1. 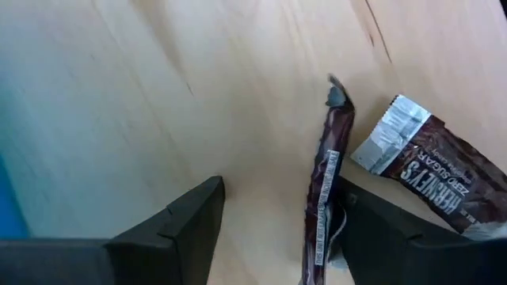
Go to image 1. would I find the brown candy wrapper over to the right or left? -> right
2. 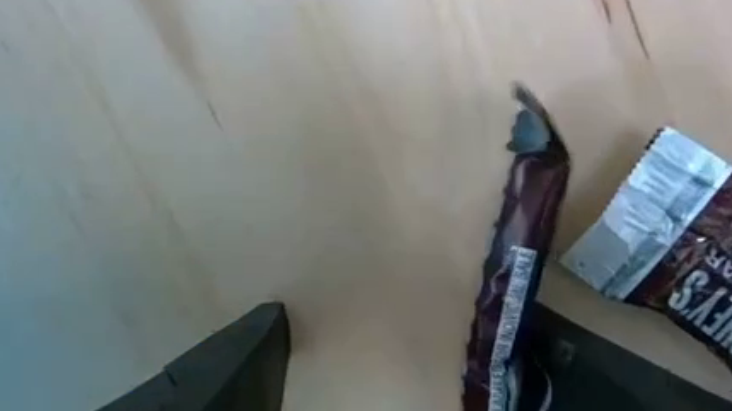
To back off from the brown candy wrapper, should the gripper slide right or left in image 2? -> left
